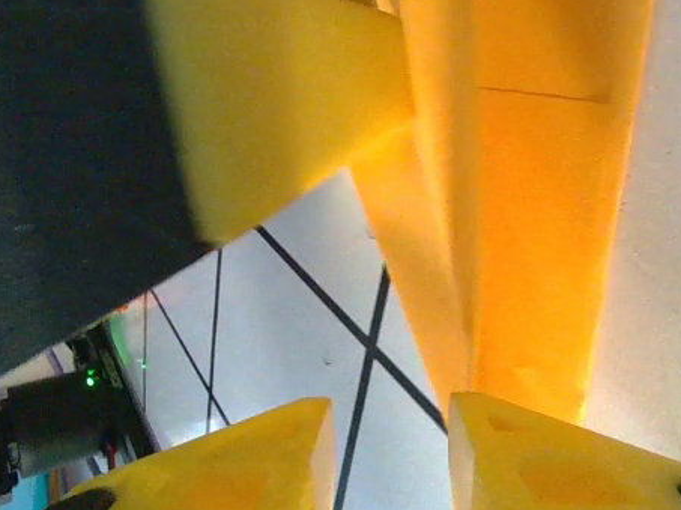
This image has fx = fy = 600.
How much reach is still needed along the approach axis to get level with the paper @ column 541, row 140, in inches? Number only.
1.1

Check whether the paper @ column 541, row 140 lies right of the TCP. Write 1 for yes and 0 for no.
1

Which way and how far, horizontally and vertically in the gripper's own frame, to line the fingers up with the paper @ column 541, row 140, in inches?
right by 1.0, up by 1.4

